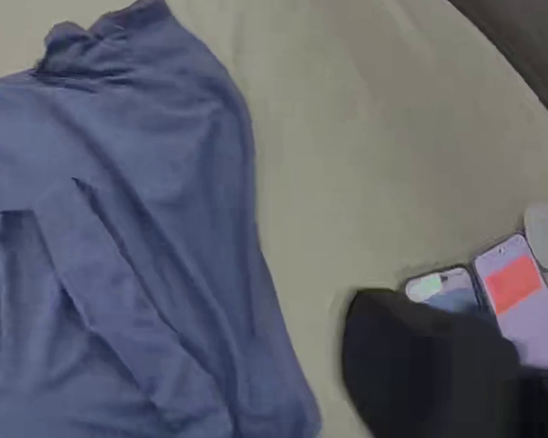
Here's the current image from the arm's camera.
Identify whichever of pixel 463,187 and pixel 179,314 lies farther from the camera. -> pixel 463,187
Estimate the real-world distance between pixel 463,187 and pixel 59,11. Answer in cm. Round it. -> 60 cm
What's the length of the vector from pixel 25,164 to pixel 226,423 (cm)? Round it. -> 31 cm
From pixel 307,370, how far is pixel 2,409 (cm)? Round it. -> 23 cm
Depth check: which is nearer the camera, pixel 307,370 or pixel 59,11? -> pixel 307,370
